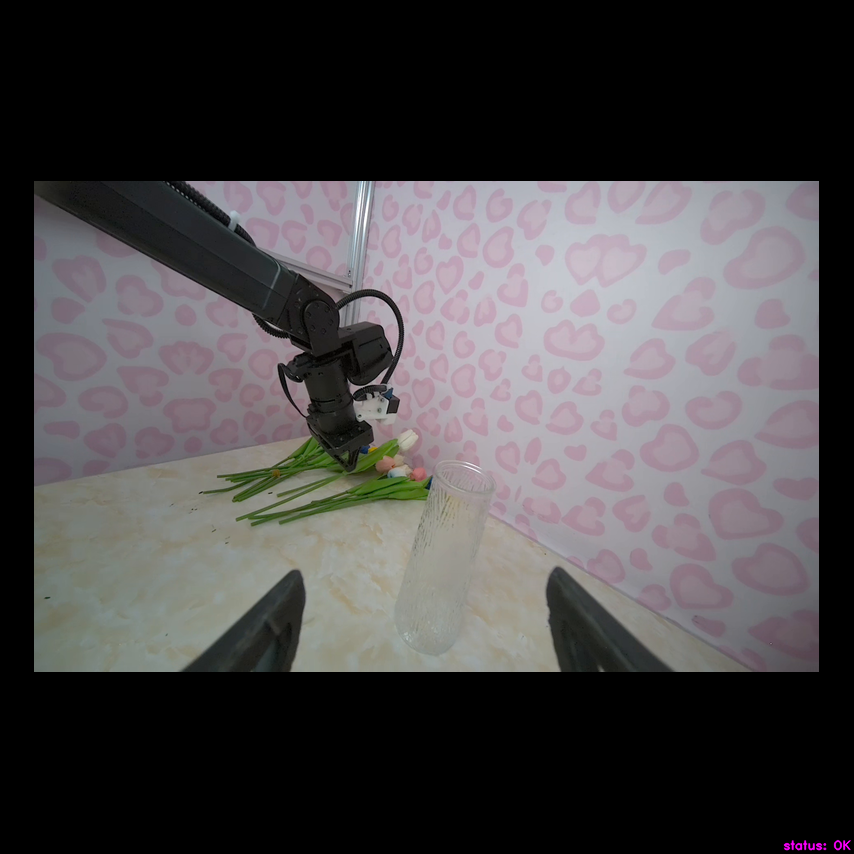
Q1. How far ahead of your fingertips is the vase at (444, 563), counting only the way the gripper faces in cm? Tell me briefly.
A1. 13.6 cm in the pointing direction.

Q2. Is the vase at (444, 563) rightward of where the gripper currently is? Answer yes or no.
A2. yes

